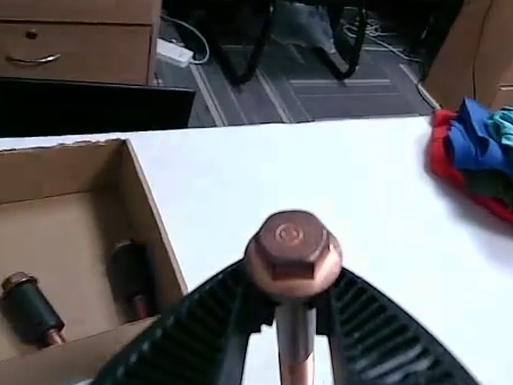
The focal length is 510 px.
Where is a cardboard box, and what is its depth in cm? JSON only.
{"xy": [46, 212], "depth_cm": 37.1}
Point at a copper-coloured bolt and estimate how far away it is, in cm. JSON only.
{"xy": [293, 255], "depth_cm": 11.3}
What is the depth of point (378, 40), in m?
2.33
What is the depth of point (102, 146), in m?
0.37
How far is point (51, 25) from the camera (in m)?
1.06
